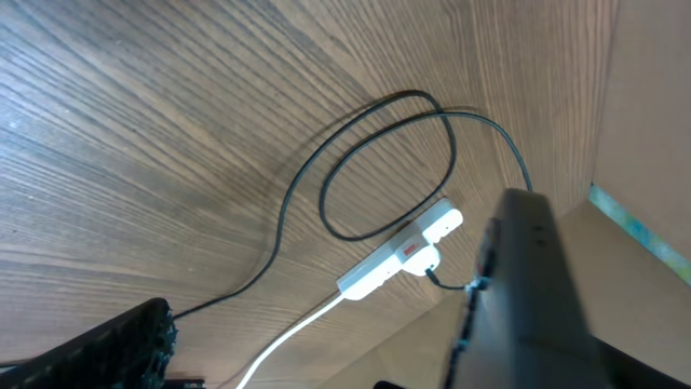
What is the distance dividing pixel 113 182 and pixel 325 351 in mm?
591

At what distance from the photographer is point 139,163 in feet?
0.861

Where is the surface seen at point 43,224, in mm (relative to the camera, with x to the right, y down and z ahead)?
(-230, 22, 263)

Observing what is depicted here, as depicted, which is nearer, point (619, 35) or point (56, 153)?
point (56, 153)

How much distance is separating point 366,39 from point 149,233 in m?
0.252

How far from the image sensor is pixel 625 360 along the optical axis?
0.064 m

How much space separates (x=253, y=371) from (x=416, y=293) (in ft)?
1.128

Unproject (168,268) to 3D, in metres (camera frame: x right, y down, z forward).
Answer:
(-0.181, 0.075, 0.355)

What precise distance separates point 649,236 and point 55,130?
2.881 ft

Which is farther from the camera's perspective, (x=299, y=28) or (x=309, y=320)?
(x=309, y=320)

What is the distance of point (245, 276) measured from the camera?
421 mm

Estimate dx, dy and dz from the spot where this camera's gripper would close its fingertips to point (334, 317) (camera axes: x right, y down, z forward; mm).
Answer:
(-22, 183, 527)

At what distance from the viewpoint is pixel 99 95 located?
21.9 cm

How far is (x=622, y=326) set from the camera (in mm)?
662

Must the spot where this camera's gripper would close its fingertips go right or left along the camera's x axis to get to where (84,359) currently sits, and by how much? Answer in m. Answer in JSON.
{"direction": "left", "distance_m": 0.048}

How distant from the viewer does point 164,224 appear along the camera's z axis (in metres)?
0.314

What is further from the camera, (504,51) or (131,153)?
(504,51)

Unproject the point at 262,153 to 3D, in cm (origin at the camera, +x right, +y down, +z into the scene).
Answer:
(-7.3, -3.6, 30.6)

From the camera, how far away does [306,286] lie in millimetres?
505

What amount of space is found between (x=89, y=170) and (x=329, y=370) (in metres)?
0.749

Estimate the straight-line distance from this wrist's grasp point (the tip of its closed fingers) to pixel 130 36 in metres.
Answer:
0.209

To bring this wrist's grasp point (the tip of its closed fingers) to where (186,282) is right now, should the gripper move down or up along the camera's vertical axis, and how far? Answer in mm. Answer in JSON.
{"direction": "down", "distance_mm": 62}

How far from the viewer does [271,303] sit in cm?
49.5

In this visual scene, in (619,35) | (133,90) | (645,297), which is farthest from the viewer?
(645,297)

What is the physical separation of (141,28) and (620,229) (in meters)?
0.880

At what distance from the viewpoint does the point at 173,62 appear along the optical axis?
0.223 meters

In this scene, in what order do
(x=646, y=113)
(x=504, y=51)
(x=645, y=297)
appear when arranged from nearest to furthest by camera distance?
1. (x=504, y=51)
2. (x=646, y=113)
3. (x=645, y=297)
